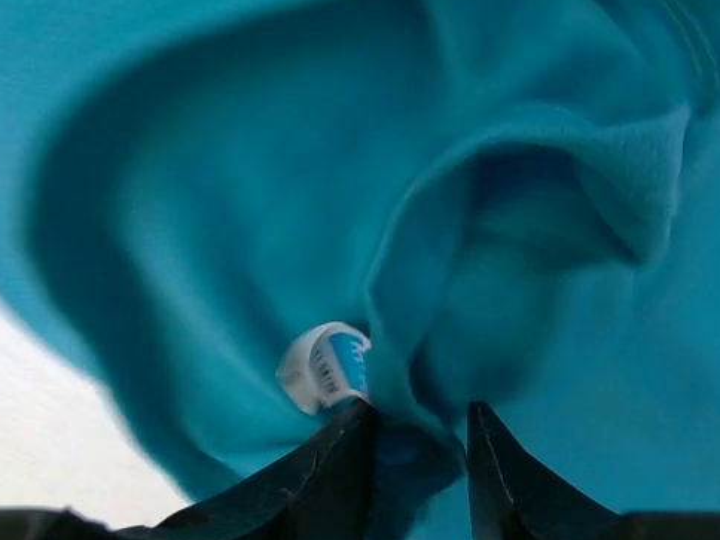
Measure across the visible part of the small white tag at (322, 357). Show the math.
Actual size ≈ 2.0 cm
Endpoints: (314, 328), (337, 404)
Size in the image = √((337 − 314)² + (404 − 328)²) = 79 px
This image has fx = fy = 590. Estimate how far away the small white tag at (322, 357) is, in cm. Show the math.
Depth = focal length × actual size / size in the image = 590 × 2.0 / 79 = 14.9 cm
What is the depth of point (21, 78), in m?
0.125
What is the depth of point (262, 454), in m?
0.160
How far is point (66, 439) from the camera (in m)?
0.174
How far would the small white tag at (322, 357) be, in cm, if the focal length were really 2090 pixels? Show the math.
Depth = focal length × actual size / size in the image = 2090 × 2.0 / 79 = 52.9 cm
